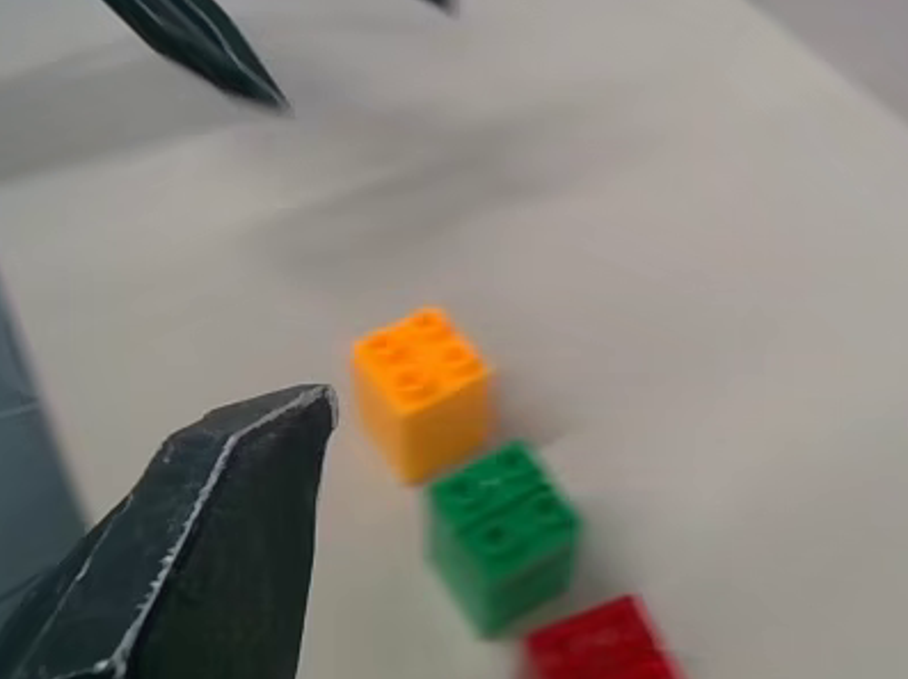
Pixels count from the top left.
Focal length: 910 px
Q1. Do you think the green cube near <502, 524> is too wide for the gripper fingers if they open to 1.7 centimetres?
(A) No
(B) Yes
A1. (B) Yes

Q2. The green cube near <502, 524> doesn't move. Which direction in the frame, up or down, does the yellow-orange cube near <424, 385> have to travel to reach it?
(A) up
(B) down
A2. (B) down

